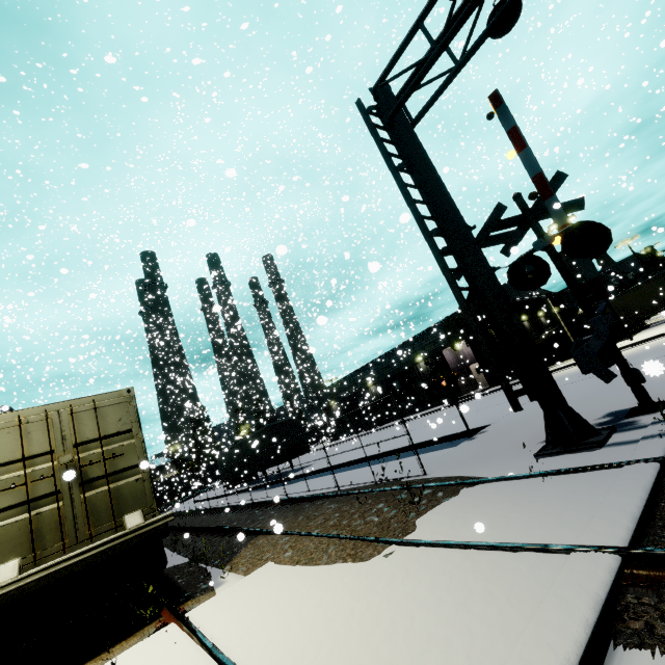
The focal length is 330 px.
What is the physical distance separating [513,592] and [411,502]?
292cm

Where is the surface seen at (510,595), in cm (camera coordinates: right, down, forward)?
(148, 219, 277)

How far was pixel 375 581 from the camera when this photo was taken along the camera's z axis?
12.7 ft

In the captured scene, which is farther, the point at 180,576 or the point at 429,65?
the point at 180,576

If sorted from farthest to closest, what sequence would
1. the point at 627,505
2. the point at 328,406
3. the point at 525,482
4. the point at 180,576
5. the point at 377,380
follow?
the point at 328,406, the point at 377,380, the point at 180,576, the point at 525,482, the point at 627,505

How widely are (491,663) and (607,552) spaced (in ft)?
4.59

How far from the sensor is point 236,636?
3871 mm

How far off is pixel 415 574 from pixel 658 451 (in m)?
3.55

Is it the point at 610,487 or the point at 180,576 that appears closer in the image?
the point at 610,487

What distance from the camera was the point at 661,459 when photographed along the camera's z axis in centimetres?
400

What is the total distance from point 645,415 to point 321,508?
718 cm

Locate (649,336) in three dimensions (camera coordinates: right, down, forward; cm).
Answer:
(2032, 23, 2128)

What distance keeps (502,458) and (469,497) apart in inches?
77.4

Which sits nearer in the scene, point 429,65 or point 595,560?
point 595,560

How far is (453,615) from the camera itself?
2803 mm

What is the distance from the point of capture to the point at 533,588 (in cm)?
275

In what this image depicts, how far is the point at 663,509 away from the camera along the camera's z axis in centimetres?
338

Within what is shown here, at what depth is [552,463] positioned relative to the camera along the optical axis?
5.47 meters

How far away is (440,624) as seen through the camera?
2.76m

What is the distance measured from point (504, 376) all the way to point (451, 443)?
28.0 feet

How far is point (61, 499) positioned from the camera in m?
5.88

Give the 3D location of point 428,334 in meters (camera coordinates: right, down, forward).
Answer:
(10.41, 0.17, 36.00)

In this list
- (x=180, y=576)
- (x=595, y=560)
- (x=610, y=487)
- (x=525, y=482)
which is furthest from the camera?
(x=180, y=576)
